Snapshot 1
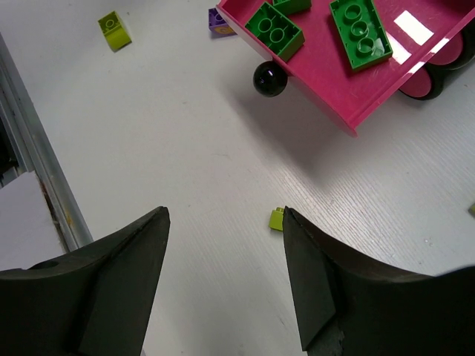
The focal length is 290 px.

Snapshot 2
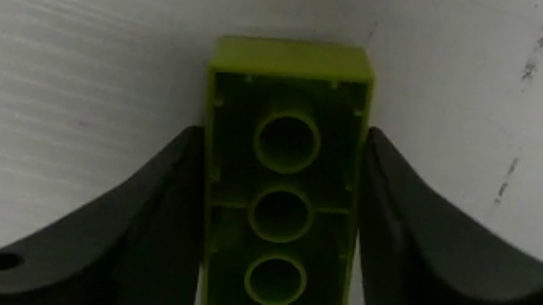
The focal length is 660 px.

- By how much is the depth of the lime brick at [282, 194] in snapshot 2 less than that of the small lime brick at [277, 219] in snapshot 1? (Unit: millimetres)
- 173 mm.
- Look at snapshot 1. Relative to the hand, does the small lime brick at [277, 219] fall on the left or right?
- Right.
